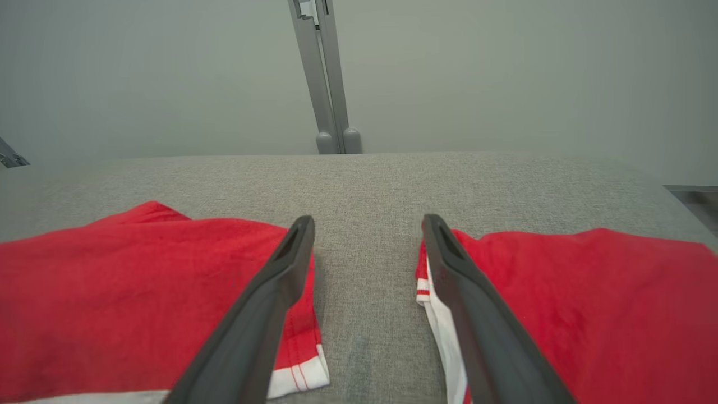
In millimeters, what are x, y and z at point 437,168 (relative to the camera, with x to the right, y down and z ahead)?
(89, -35, 311)

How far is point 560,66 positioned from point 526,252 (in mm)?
483

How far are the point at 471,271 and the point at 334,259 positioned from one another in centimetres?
15.2

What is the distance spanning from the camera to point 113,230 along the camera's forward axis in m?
0.166

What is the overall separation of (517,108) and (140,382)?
2.186ft

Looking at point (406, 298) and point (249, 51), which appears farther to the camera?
point (249, 51)

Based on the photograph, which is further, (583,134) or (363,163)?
(583,134)

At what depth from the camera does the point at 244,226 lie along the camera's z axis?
187mm

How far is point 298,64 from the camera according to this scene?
533mm

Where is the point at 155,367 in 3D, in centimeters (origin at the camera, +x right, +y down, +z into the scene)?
(-10.6, 8.8, 14.0)

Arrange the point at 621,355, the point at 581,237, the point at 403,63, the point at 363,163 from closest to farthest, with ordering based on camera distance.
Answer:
the point at 621,355 < the point at 581,237 < the point at 363,163 < the point at 403,63

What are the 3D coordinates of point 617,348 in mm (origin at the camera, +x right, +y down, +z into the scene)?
(136, 78, 138)

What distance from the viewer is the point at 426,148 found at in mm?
646

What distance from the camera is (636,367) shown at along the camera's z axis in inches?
5.17

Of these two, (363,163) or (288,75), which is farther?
(288,75)

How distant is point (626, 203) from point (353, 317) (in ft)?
0.909

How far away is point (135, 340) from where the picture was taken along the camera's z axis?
0.463 feet

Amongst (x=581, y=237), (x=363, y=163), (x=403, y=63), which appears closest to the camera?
(x=581, y=237)

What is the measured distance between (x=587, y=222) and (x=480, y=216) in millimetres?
92

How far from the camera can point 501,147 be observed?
62.0 centimetres

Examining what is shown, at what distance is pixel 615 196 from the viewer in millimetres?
263

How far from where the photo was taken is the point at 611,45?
1.489 feet

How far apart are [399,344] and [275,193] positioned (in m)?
0.190
